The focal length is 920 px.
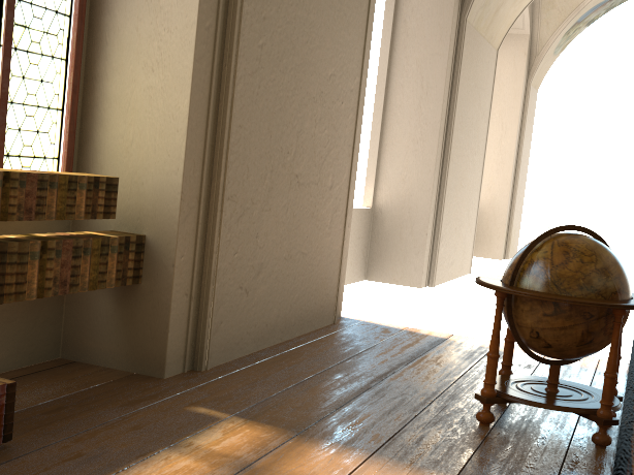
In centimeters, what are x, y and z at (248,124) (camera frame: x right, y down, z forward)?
(-54, -90, 728)

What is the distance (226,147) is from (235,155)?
7.3 inches

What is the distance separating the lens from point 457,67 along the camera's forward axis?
14190 mm

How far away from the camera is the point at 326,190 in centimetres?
921

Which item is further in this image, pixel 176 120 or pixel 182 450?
pixel 176 120

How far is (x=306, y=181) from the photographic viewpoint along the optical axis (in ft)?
28.3

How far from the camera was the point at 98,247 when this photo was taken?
20.1ft

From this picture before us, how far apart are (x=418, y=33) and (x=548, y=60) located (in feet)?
30.0

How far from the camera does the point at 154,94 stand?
663 cm

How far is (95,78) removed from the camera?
6799 millimetres

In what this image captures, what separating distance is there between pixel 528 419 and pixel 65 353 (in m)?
3.50

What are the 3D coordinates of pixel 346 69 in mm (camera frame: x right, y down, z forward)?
(299, -1697, 9303)

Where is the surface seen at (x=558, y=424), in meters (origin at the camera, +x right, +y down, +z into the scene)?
(1.74, 1.35, 6.56)

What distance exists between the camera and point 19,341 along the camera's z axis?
650 centimetres

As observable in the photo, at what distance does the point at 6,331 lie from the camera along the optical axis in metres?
6.36

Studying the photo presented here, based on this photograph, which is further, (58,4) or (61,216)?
(58,4)

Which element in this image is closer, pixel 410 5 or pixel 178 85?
pixel 178 85

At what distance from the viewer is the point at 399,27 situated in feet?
46.1

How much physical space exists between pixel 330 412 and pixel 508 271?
5.25 ft

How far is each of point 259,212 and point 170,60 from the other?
5.38ft

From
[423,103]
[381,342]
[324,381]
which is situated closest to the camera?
[324,381]

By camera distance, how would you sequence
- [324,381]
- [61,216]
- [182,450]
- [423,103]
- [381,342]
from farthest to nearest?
[423,103], [381,342], [324,381], [61,216], [182,450]

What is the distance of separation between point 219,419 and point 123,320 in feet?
4.61
